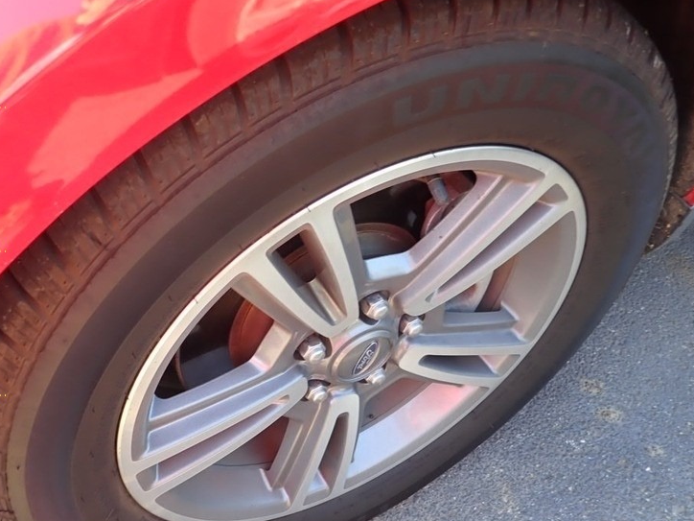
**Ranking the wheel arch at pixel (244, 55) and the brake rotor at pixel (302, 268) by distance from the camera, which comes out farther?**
The brake rotor.

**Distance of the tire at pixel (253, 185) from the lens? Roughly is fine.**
Roughly 93 cm.

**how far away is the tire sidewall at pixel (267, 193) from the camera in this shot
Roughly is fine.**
Roughly 94 cm.

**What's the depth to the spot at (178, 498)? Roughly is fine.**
Roughly 115 cm.

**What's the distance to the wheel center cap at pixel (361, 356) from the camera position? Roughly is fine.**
Roughly 114 cm.

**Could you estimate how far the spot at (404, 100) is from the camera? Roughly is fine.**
Roughly 94 cm.

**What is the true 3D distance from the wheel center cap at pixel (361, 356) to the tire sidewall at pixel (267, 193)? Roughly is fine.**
Roughly 26 cm.

